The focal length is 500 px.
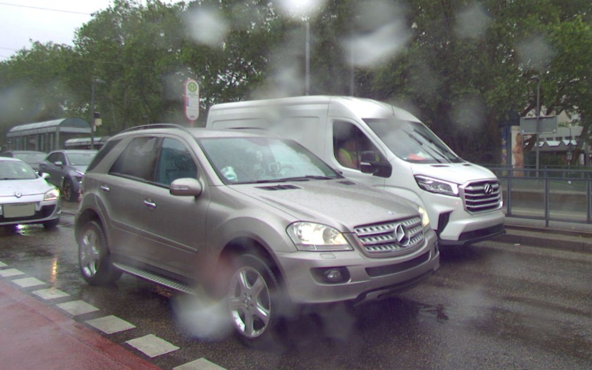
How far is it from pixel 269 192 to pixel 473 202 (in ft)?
11.7

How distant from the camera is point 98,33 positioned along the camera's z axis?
6446cm

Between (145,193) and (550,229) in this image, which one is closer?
(145,193)

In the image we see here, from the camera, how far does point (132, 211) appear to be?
5.18 metres

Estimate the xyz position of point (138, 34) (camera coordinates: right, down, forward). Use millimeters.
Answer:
(-16432, -15512, 54070)

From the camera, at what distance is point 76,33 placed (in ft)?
247

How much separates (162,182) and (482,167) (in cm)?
470

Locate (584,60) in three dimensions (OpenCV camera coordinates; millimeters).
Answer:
(16709, -6985, 26761)

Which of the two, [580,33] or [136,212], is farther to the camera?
[580,33]

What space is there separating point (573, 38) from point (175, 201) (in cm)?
3165

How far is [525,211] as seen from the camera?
10.5 meters

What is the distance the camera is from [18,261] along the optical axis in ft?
32.9

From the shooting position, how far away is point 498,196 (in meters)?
6.74

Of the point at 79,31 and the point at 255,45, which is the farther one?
the point at 79,31

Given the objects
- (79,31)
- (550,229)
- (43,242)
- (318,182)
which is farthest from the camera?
(79,31)

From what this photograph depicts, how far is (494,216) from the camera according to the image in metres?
6.67

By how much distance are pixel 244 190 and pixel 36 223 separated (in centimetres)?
742

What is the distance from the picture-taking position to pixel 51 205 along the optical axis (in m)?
10.4

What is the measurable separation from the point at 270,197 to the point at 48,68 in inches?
3320

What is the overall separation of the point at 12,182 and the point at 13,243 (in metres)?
1.13

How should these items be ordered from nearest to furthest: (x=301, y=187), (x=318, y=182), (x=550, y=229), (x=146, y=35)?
1. (x=301, y=187)
2. (x=318, y=182)
3. (x=550, y=229)
4. (x=146, y=35)

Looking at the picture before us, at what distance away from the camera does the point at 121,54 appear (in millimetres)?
58158

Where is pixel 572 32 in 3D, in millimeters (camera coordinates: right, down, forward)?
(16384, -8746, 27273)
